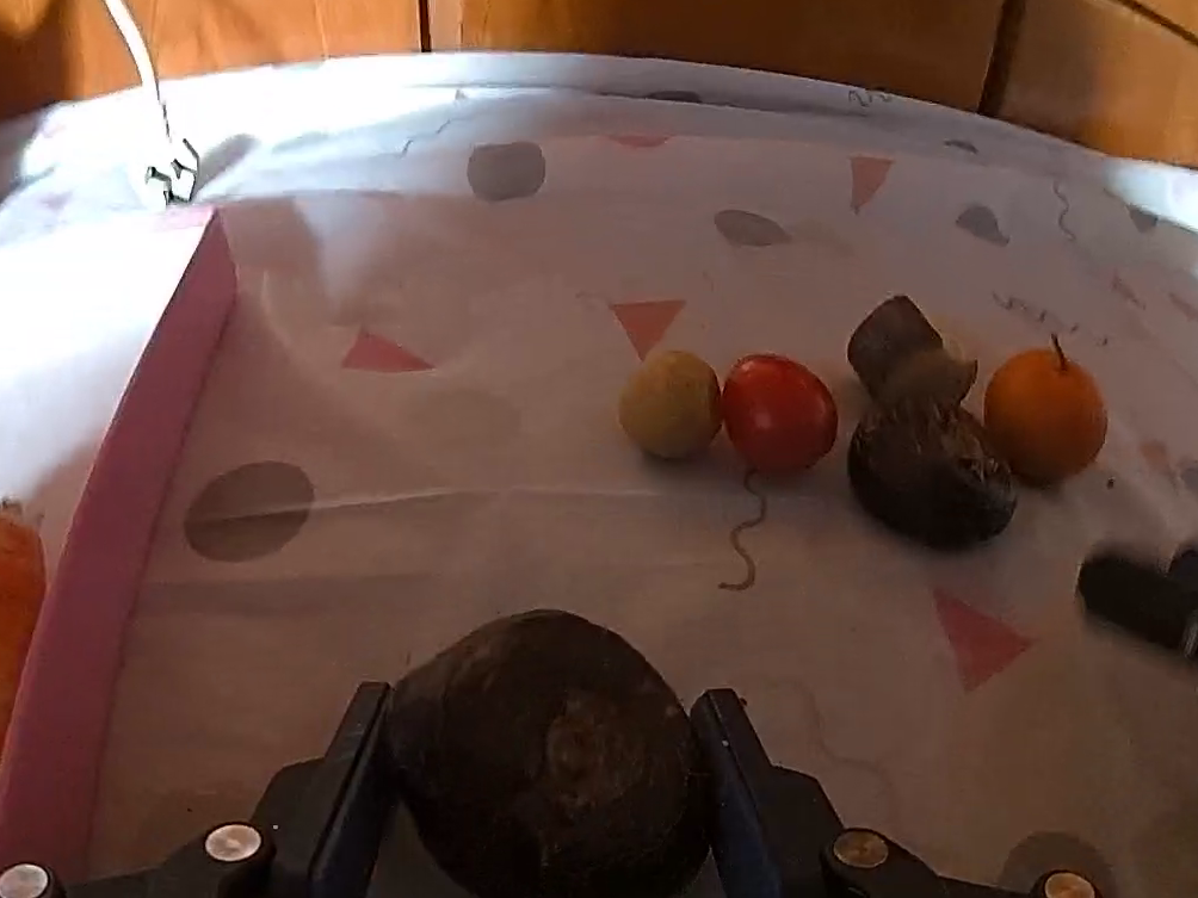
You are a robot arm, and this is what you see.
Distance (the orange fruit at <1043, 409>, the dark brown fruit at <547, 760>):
0.166m.
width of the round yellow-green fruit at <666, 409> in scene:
0.023m.
